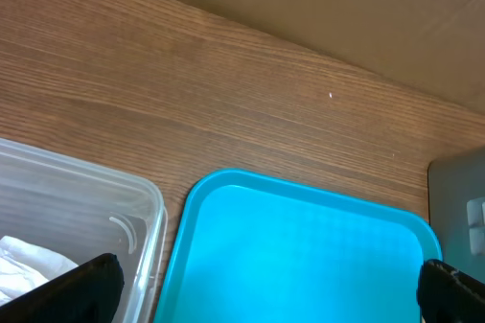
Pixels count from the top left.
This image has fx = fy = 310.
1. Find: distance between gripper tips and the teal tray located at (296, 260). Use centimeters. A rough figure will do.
25 centimetres
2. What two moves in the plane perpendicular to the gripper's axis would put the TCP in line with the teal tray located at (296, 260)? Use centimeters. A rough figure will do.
right by 3 centimetres, down by 17 centimetres
